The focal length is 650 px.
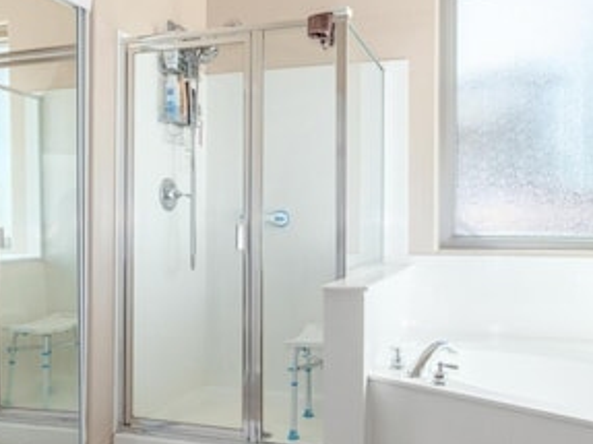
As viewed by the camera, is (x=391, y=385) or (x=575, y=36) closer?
(x=391, y=385)

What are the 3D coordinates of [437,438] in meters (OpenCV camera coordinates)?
(0.46, 0.72, 2.14)

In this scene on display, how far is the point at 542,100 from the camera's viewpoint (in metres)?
3.20

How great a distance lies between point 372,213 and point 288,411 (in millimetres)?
1038

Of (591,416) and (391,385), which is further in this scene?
(391,385)

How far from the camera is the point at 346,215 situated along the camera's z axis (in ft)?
8.86

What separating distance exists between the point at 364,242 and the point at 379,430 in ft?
3.22

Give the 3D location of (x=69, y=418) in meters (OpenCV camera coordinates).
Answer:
(-0.94, 0.81, 2.63)

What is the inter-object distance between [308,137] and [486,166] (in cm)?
101

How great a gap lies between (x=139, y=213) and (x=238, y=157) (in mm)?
528

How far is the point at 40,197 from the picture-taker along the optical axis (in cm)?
253

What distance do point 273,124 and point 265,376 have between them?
1.11m

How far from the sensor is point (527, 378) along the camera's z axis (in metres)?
2.79

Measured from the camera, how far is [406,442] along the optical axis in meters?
2.22

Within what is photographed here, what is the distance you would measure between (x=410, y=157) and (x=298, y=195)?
0.73m

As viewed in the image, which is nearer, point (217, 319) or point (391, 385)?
point (391, 385)

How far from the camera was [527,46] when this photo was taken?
10.6 ft

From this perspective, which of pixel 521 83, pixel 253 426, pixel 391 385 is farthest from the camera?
pixel 521 83

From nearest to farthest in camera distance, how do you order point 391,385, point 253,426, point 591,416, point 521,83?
point 591,416
point 391,385
point 253,426
point 521,83

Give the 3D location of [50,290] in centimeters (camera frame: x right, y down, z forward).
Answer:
(-99, 27, 257)

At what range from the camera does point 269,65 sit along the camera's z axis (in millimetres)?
2867

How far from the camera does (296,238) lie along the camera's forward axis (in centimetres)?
289

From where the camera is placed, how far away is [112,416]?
2.86 meters
